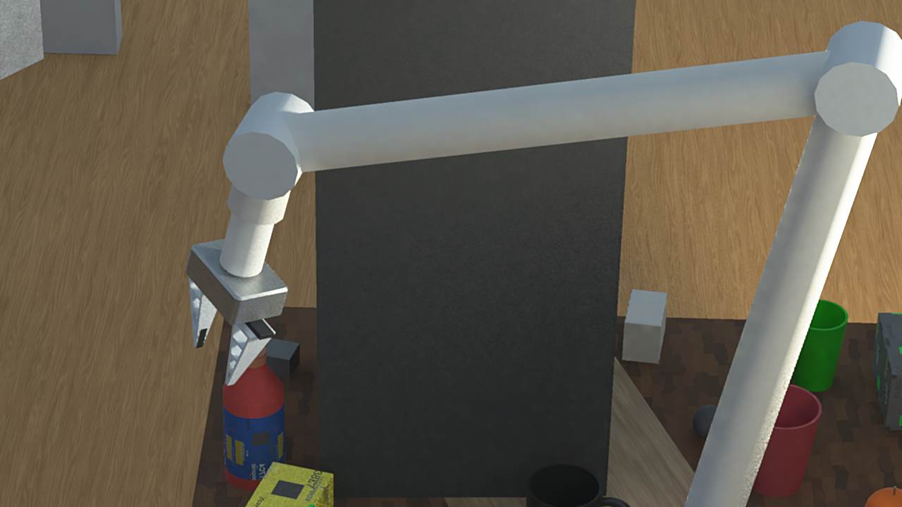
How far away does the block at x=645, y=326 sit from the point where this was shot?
320 cm.
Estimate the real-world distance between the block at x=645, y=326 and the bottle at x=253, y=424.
It comes to 51 cm.
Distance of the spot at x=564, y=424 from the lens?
The spot at x=564, y=424 sits about 295 cm away.
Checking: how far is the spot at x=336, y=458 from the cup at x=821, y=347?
Close to 59 cm.
